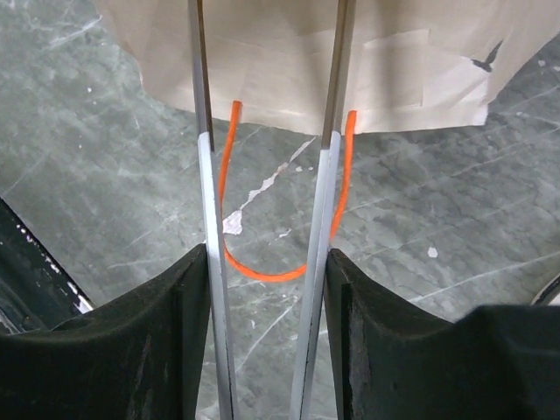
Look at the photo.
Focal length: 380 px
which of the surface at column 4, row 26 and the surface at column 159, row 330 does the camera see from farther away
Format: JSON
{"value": "surface at column 4, row 26"}
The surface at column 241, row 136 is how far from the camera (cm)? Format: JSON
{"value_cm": 28.1}
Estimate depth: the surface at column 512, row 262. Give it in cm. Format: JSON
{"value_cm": 25.9}
